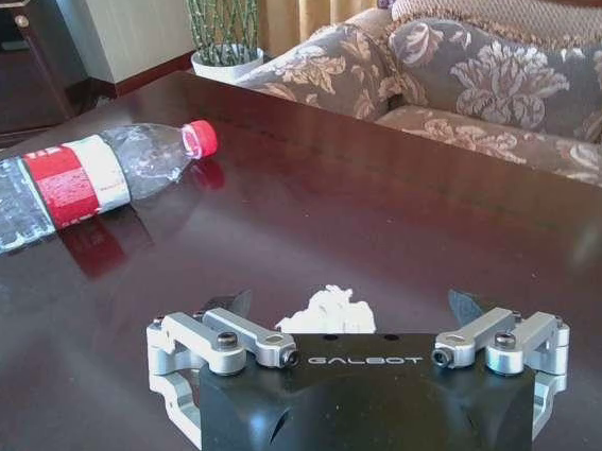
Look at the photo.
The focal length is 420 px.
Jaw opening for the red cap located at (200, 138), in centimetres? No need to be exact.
Roughly 3 centimetres.
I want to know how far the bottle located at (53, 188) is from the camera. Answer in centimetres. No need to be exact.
Around 29 centimetres.
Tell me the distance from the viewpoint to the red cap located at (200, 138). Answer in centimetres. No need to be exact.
Depth: 37 centimetres.
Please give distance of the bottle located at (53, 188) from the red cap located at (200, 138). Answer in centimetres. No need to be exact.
Best guess: 12 centimetres.
